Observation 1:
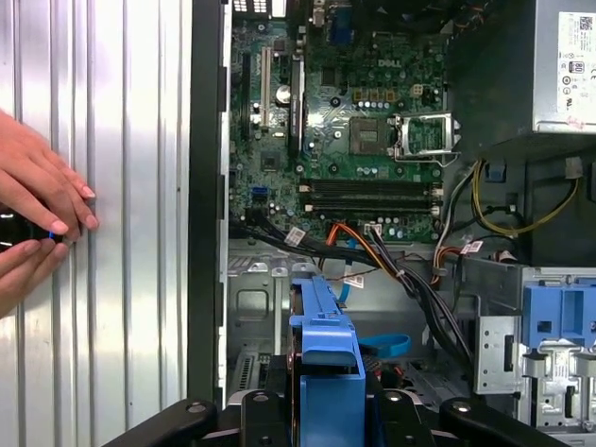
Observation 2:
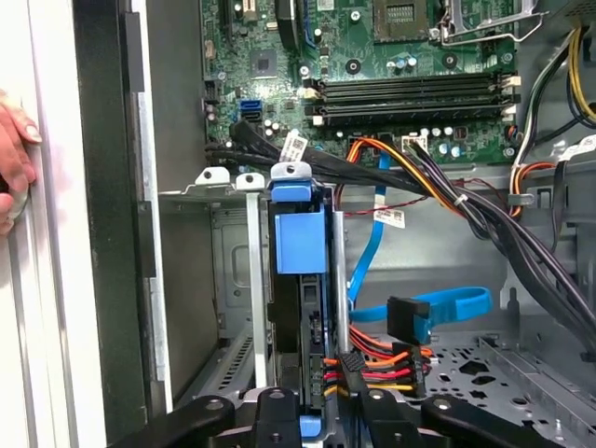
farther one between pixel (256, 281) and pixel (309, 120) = pixel (309, 120)
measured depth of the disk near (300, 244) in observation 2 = 16.0 cm
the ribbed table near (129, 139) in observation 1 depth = 42.8 cm
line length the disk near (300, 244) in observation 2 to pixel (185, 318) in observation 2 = 11.2 cm
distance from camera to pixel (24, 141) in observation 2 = 32.7 cm
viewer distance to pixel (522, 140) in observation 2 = 28.5 cm
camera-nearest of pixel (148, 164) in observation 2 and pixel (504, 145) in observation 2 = pixel (148, 164) in observation 2
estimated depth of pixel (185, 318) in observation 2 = 23.2 cm
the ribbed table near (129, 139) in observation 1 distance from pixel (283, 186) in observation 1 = 18.6 cm
